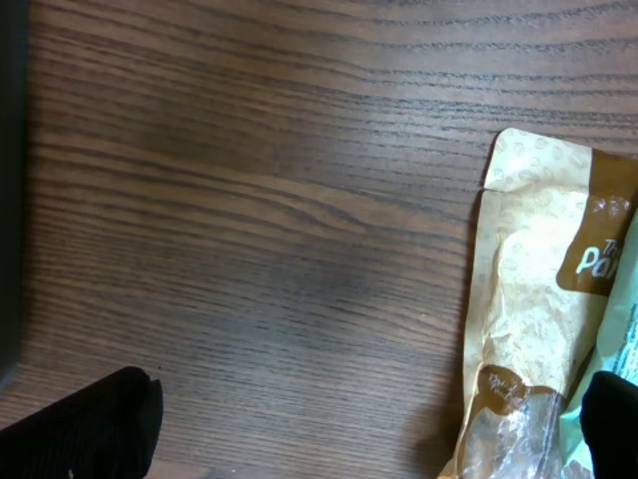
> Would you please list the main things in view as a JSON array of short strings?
["wood-grain surface", "tan and brown packet", "light teal packet", "black gripper fingers", "dark object at the left edge"]
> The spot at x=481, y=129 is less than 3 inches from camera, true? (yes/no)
No.
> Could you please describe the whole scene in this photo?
The photo looks down on a dark brown wood-grain surface, with packaging lying at the right side. Black gripper fingers show at the two lower corners, and a dark edge runs along the upper left. Most of the middle of the surface is empty.
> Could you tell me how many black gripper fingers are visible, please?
Two
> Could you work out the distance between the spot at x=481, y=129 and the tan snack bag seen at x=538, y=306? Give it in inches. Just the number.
3.2
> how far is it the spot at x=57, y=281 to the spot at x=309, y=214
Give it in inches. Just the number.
4.7
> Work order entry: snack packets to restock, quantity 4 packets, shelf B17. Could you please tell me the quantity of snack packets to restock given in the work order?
4 packets
